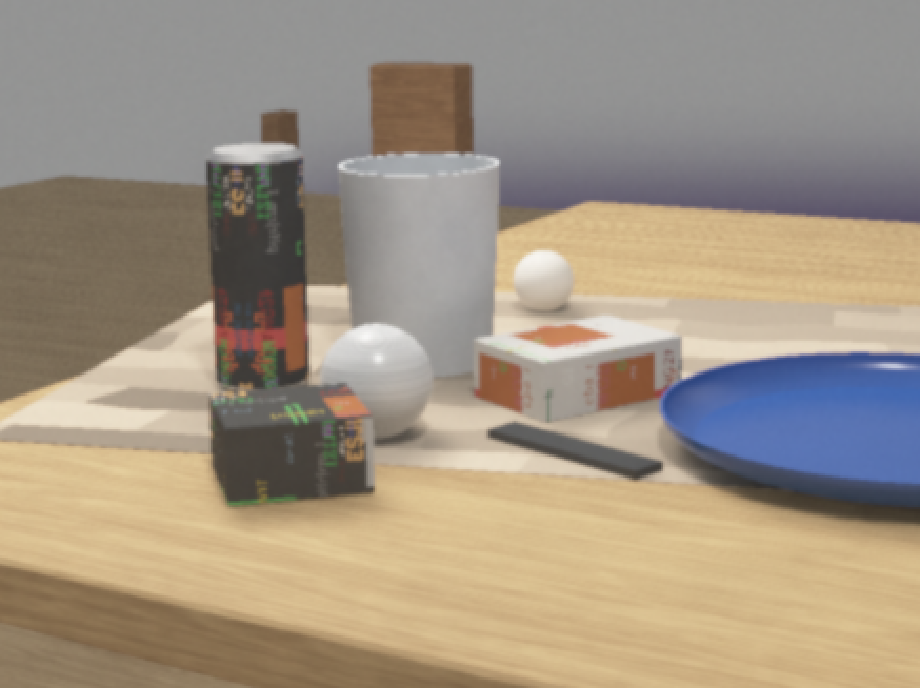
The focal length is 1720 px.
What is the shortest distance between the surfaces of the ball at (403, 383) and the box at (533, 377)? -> about 52 mm
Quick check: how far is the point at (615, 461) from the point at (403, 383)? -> about 110 mm
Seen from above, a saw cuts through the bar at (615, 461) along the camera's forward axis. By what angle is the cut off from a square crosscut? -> about 46 deg
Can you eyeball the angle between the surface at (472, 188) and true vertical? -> about 2 deg
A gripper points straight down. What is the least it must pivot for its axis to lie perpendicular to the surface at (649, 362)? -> about 90 deg
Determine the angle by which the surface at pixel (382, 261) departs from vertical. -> about 3 deg
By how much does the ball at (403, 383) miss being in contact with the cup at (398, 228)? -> about 84 mm
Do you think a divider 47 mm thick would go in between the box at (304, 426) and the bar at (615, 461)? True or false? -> true
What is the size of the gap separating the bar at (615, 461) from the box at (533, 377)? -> about 19 mm
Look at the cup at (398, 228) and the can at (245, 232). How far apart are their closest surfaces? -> about 30 mm
